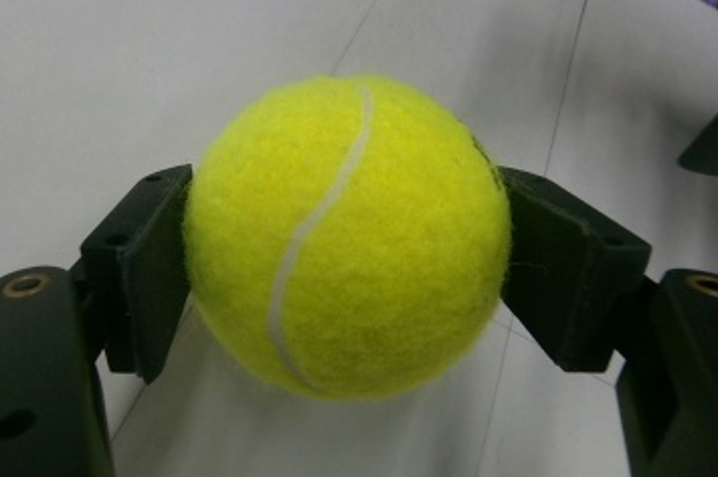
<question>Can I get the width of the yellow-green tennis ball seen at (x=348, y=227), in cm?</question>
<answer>6.3 cm</answer>
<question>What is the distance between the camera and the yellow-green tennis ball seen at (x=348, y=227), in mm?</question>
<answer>71 mm</answer>
